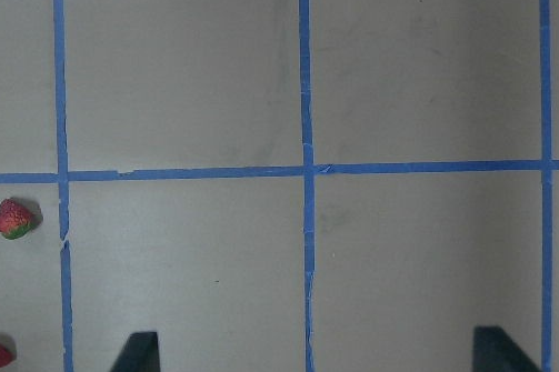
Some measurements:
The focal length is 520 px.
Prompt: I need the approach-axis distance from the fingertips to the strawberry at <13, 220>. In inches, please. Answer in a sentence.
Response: Along the tool axis, the strawberry at <13, 220> sits beyond the tool tip by 12.6 inches.

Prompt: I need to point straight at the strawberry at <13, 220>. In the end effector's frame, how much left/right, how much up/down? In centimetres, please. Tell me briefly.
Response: Shift 26.0 centimetres to the left and 3.6 centimetres down.

